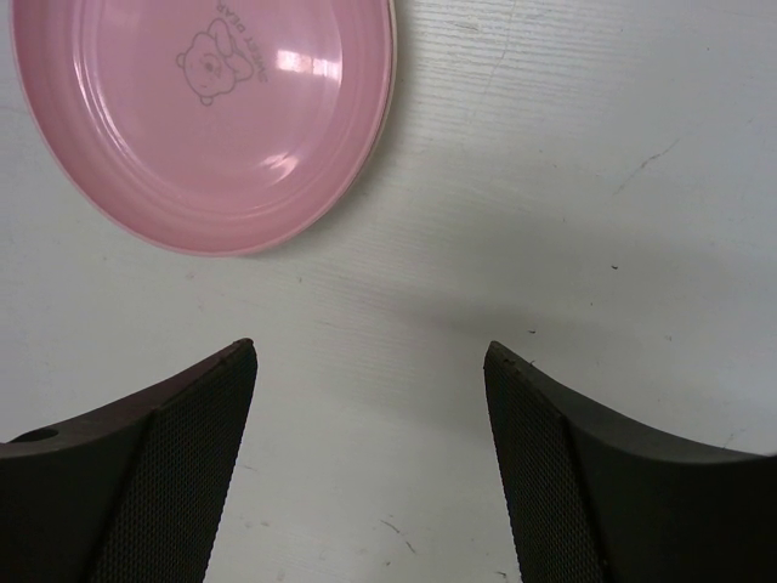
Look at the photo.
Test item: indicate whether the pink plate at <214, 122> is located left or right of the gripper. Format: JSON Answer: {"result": "left"}
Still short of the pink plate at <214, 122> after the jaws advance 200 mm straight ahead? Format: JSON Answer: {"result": false}
